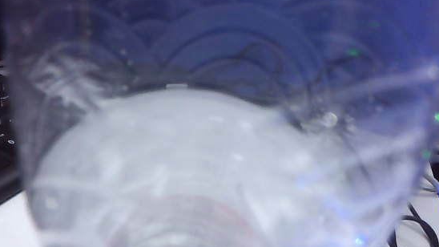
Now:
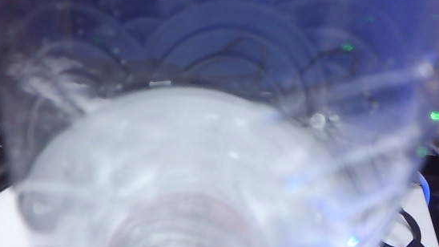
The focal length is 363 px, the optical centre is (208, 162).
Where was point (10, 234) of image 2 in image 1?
[31, 233]
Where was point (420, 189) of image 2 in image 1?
[437, 198]
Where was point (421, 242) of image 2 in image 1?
out of view
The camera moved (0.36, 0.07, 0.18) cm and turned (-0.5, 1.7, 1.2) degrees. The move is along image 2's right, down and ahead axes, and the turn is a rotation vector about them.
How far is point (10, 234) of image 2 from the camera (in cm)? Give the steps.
Match in image 1: (31, 233)
Lens distortion: small
Without the rotation = (31, 233) rotated by (0.5, -1.7, -1.2) degrees = (19, 235)
Shift in x = 19 - 10 = 9 px, too small to triangulate
Depth ≈ 20.0 cm
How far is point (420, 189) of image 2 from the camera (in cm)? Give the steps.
Match in image 1: (437, 198)
Lens distortion: small
Without the rotation = (437, 198) rotated by (0.5, -1.7, -1.2) degrees = (423, 190)
Shift in x = 423 - 420 = 3 px, too small to triangulate
Depth ≈ 30.2 cm
